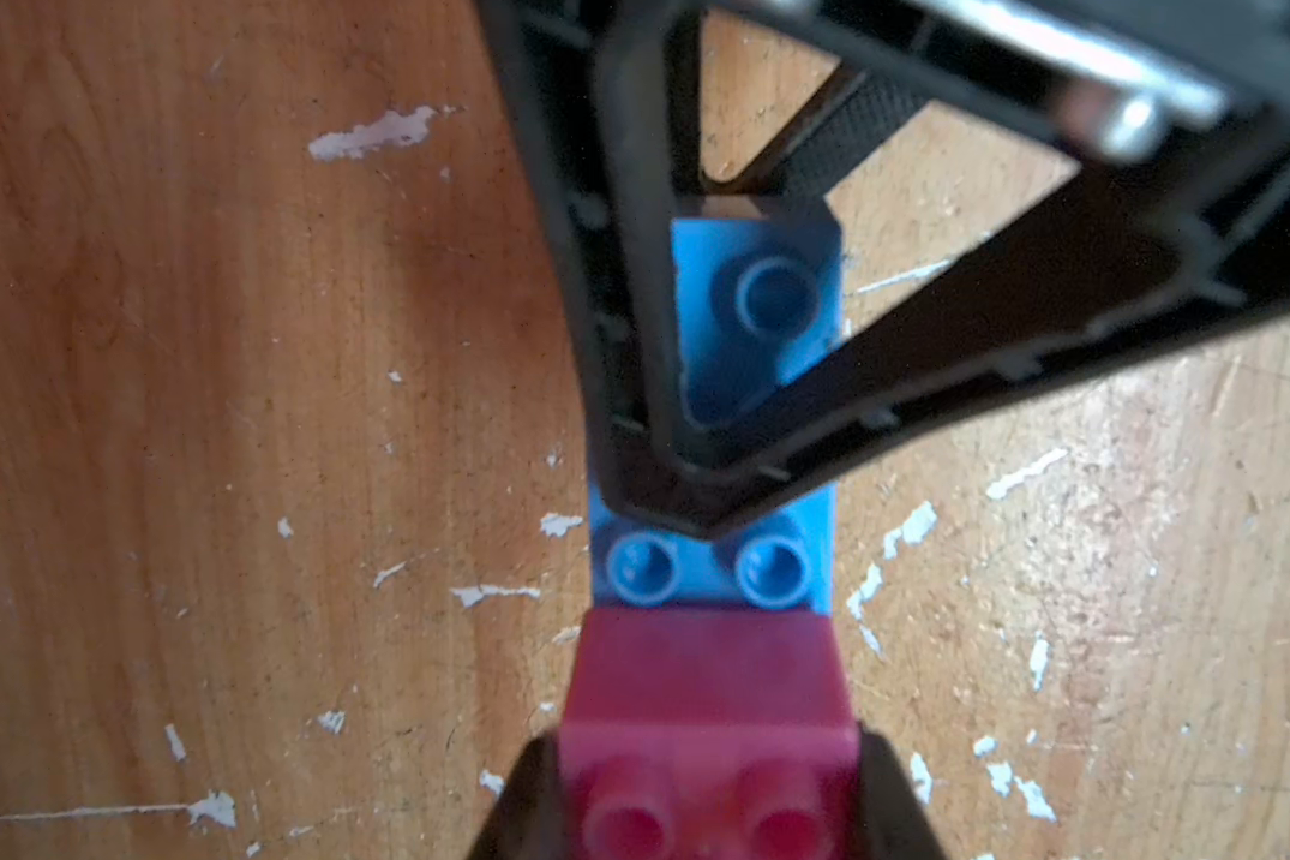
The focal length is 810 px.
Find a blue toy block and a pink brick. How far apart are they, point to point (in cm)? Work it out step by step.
Blue toy block: at (757, 255), depth ≈ 9.3 cm
Pink brick: at (709, 729), depth ≈ 8.3 cm
Gap in the image plane ≈ 4.7 cm
Depth gap = 9.3 − 8.3 = 1.0 cm
Straight-line distance = √(gap in the image plane² + depth gap²) = √(4.7² + 1.0²) = 4.8 cm
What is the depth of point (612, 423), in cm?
8.3
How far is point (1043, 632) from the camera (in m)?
0.19
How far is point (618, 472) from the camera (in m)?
0.09
